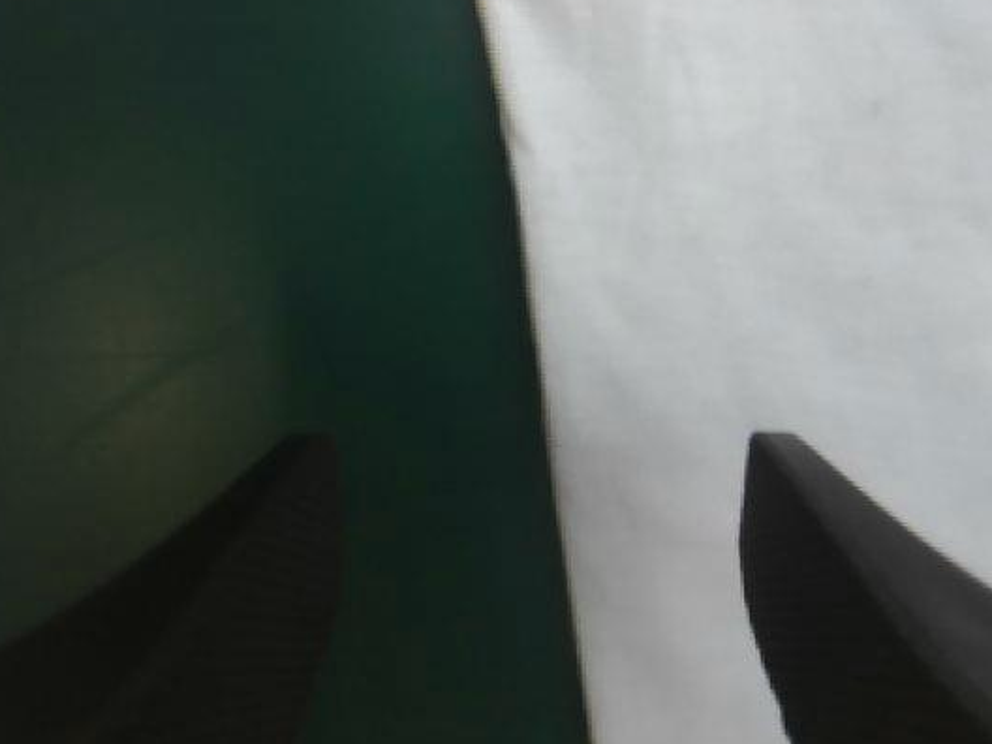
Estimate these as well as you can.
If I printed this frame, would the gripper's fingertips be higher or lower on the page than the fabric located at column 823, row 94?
In the frame, the gripper's fingertips appear lower than the fabric located at column 823, row 94.
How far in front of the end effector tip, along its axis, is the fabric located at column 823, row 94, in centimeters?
Estimated 4.7 cm.
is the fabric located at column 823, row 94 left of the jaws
no
